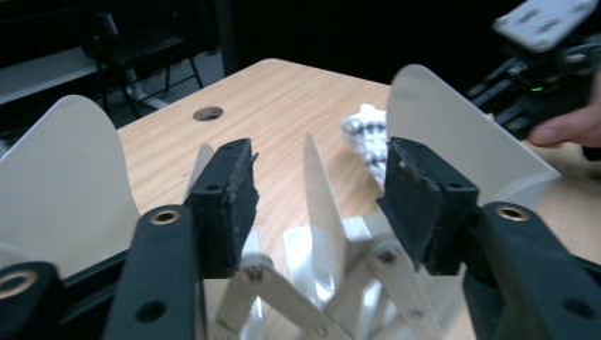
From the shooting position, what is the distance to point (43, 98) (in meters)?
1.680

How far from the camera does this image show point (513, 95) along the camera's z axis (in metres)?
0.292

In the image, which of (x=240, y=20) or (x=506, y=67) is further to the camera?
(x=240, y=20)

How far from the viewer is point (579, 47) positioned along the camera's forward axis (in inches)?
8.73

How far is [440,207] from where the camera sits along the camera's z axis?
76 mm

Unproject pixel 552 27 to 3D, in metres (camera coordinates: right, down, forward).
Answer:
(0.187, -0.106, 0.227)

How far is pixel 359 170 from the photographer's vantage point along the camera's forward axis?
1.231 feet

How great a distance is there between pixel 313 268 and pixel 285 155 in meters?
0.174

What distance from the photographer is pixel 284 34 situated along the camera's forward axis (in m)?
1.366

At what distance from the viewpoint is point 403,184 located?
0.094 metres

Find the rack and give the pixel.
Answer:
[319, 191]

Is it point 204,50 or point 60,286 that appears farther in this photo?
point 204,50

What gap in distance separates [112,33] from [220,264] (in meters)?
2.174

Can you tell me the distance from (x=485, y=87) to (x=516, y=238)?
29.2 centimetres

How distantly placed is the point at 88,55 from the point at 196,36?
100.3 centimetres

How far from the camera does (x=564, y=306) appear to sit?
0.167ft

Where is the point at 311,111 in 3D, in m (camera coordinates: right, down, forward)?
(0.017, -0.095, 0.493)

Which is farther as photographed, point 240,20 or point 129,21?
point 129,21
